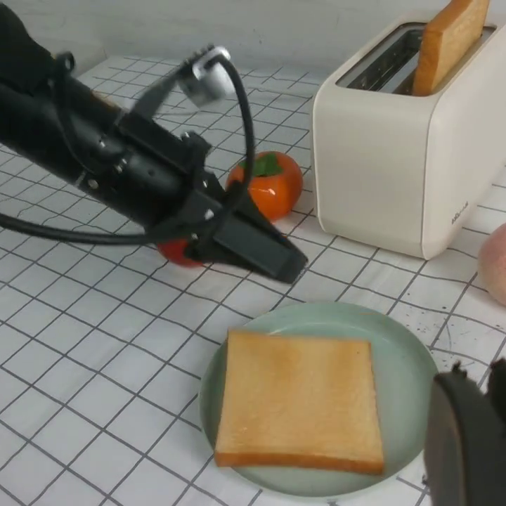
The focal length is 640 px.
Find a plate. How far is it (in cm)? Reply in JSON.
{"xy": [405, 370], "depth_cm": 50.5}
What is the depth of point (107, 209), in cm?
79.3
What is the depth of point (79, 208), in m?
0.811
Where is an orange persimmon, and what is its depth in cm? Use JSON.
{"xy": [277, 183], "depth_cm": 66.8}
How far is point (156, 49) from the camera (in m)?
1.181
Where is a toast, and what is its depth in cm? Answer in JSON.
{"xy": [299, 419], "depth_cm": 44.7}
